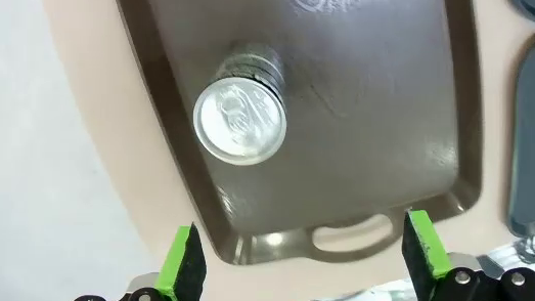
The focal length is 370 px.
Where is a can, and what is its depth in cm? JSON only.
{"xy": [239, 115], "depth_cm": 20.8}
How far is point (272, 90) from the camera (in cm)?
20.5
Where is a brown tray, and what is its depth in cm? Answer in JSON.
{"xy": [369, 26], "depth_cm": 30.2}
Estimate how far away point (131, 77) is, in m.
0.32
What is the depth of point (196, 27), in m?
0.30
